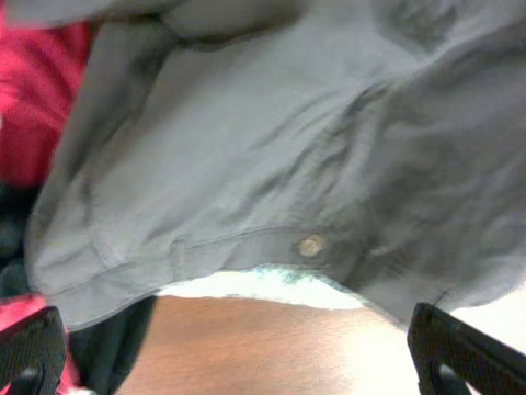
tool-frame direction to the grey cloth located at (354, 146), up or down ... Down.
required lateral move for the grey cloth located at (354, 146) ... Right.
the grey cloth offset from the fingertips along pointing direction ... 24cm.
